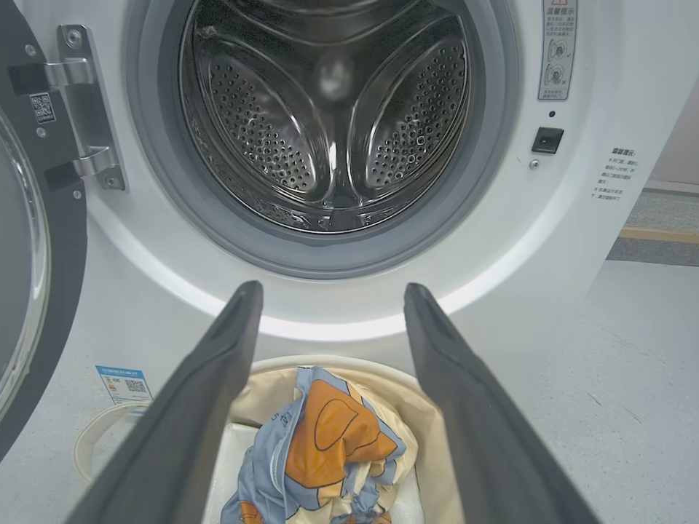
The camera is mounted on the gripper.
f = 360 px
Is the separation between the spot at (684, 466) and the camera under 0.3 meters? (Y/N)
N.

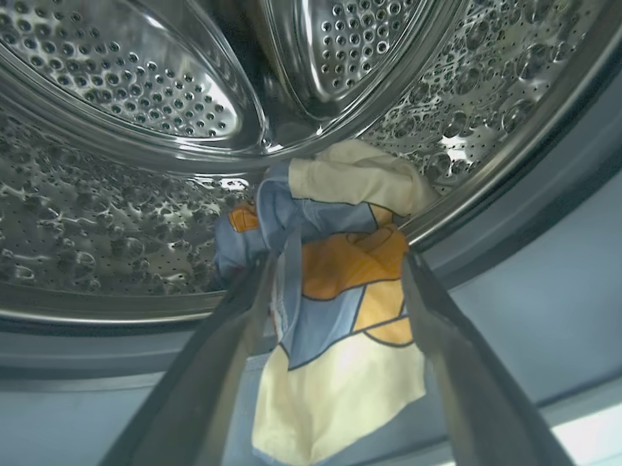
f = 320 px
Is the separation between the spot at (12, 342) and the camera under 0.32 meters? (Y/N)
Y.

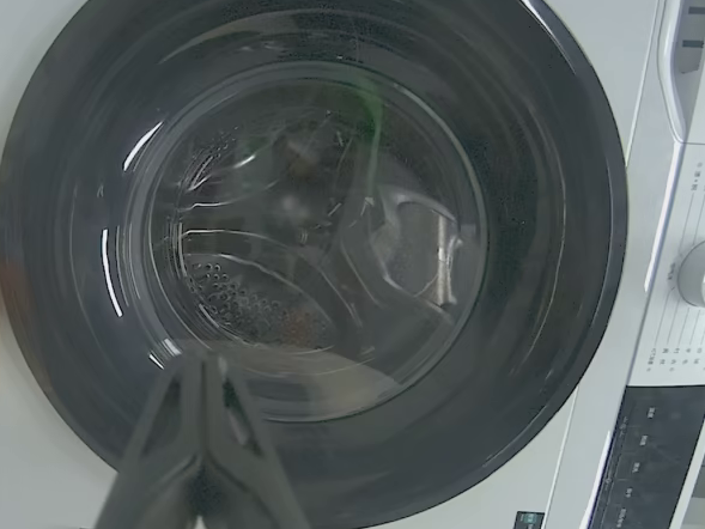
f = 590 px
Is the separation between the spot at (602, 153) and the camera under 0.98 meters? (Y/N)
Y.

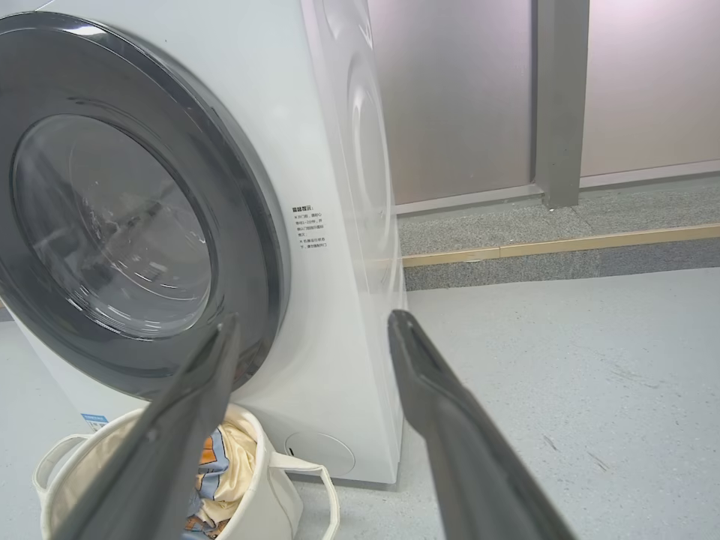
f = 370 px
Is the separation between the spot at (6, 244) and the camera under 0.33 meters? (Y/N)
N.

